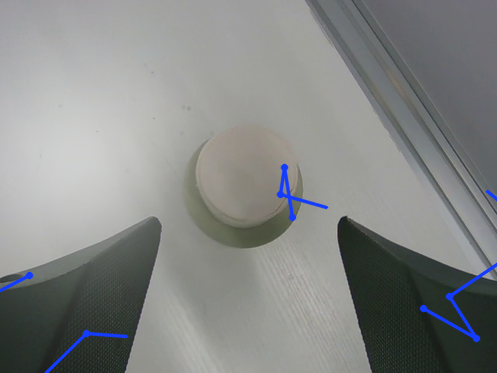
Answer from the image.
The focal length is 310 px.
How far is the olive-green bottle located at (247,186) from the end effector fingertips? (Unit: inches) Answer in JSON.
{"result_in": 0.9}
